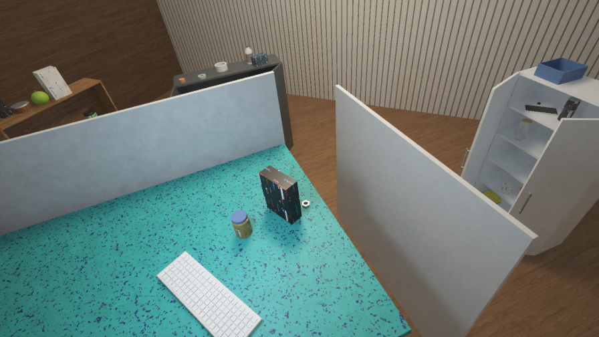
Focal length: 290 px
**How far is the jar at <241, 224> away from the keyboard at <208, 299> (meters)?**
0.28 m

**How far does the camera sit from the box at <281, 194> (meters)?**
1.14 m

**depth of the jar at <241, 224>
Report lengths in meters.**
1.14 m

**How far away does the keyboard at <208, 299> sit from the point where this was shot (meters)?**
1.00 m

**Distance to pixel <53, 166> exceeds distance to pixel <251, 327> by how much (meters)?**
0.36 m

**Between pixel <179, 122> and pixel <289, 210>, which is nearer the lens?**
pixel <289, 210>

